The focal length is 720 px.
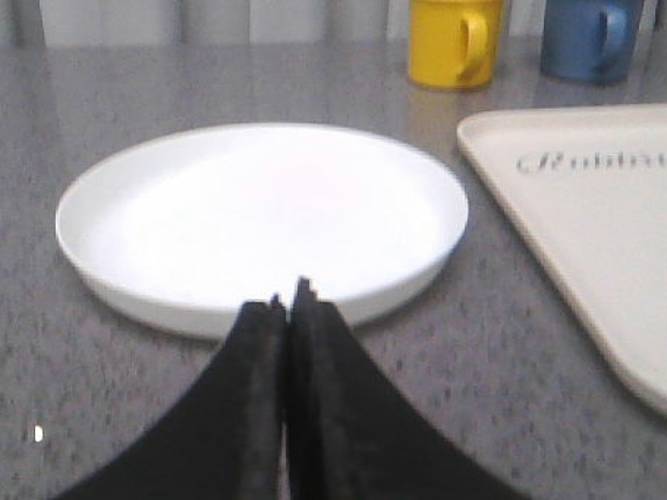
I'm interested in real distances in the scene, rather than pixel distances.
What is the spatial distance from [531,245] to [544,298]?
33 mm

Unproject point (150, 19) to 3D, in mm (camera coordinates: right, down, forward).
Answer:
(-179, -224, 679)

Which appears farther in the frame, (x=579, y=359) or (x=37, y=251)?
(x=37, y=251)

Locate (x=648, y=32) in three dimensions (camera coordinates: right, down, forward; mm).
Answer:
(315, -218, 729)

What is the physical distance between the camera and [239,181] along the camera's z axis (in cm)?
40.0

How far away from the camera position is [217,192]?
1.272ft

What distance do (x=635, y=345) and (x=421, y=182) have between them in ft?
0.450

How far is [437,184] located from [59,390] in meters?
0.202

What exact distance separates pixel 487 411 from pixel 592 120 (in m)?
0.282

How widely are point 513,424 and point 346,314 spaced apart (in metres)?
0.068

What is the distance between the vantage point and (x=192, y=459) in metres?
0.074

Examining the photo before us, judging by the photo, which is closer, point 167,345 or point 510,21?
point 167,345

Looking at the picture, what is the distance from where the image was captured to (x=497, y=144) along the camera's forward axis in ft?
1.471

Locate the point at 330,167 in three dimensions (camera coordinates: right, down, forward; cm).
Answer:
(-0.2, -4.7, 40.9)

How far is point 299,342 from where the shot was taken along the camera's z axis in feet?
0.367

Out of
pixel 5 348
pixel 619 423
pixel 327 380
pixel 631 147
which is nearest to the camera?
pixel 327 380

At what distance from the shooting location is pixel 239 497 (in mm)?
67

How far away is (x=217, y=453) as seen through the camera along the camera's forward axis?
7.5cm

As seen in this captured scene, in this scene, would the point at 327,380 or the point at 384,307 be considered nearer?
the point at 327,380

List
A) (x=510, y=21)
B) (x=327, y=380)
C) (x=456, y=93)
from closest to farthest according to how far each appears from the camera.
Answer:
(x=327, y=380) → (x=456, y=93) → (x=510, y=21)

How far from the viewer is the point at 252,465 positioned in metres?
0.073

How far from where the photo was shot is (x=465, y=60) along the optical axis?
535mm

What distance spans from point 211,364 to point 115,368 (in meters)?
0.171
